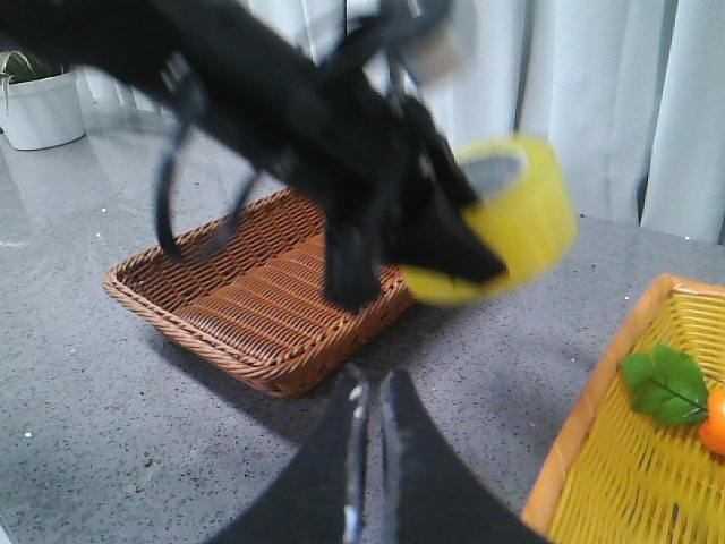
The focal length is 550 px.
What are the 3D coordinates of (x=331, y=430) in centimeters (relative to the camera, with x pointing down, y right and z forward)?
(2.7, -0.6, 8.8)

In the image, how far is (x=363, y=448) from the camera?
0.285 feet

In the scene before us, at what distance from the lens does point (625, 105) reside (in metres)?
0.572

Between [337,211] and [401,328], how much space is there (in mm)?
263

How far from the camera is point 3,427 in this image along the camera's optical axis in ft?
1.424

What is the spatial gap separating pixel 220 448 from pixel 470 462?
17.5cm

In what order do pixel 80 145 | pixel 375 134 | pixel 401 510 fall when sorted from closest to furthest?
1. pixel 401 510
2. pixel 375 134
3. pixel 80 145

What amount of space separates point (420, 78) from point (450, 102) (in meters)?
0.532

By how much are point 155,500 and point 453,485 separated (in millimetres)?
350

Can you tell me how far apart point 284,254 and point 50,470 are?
11.89 inches

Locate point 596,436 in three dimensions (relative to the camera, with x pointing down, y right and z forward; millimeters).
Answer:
(98, 127, 310)

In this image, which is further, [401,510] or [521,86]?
[521,86]

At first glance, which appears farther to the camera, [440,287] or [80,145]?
[80,145]

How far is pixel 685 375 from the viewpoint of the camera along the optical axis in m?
0.353

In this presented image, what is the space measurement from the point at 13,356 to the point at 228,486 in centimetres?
28.4

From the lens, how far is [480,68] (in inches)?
26.83

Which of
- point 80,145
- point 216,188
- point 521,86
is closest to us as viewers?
point 521,86

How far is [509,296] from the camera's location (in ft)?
1.746

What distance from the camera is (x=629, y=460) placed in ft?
1.089

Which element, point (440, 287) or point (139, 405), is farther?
point (139, 405)

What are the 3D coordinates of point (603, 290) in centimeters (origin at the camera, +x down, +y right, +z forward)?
(2.9, 22.3, 52.7)

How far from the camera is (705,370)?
1.315 feet

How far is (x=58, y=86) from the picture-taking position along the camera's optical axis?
107.0 cm
